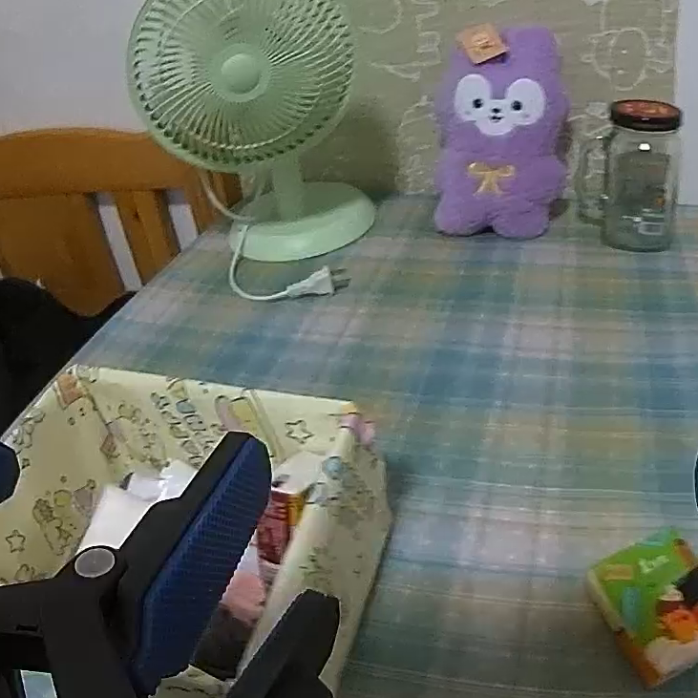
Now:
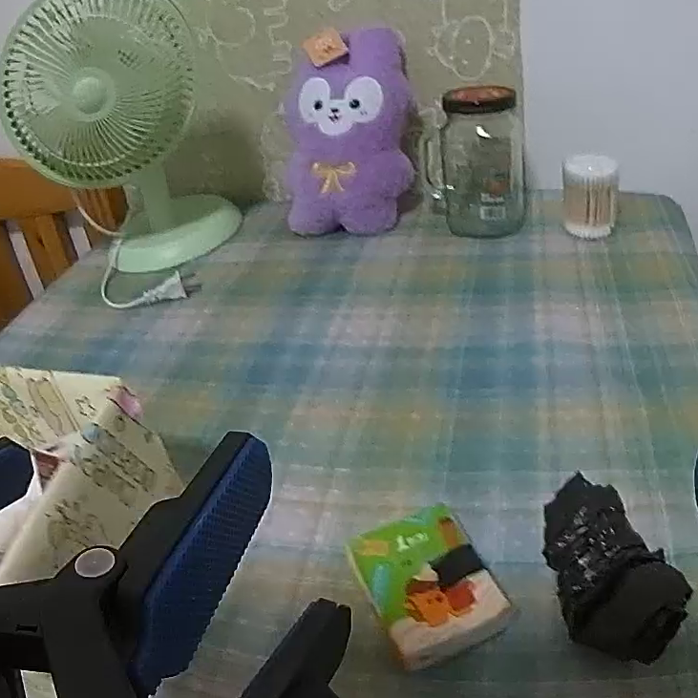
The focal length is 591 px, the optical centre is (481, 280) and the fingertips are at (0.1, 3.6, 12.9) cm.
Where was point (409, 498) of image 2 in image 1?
[626, 519]
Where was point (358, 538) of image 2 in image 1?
[600, 562]
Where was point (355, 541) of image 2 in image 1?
[598, 566]
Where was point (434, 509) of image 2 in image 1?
[668, 531]
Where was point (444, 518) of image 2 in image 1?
[678, 540]
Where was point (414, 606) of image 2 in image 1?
[665, 626]
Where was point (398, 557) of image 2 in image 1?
[644, 579]
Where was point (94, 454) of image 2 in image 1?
[338, 491]
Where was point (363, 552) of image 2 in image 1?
[608, 576]
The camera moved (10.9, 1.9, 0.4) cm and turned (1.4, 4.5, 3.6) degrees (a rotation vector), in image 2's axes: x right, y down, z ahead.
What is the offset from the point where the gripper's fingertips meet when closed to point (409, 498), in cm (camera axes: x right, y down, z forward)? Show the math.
In image 1: (626, 519)
Lens distortion: too large to triangulate
Depth ≈ 31.8 cm
Right of the camera ≈ -4.1 cm
Down from the camera ≈ 12.4 cm
Offset = (right, down, depth) − fingertips = (-4.1, 12.4, 31.8) − (0.1, 3.6, 12.9) = (-4.2, 8.8, 18.9) cm
Between the fingers? no
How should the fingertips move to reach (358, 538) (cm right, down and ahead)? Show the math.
In image 1: (600, 562)
Lens distortion: too large to triangulate
Depth ≈ 26.7 cm
Right of the camera ≈ -6.0 cm
Down from the camera ≈ 12.7 cm
Offset = (right, down, depth) − fingertips = (-6.0, 12.7, 26.7) − (0.1, 3.6, 12.9) = (-6.1, 9.1, 13.8) cm
Between the fingers? no
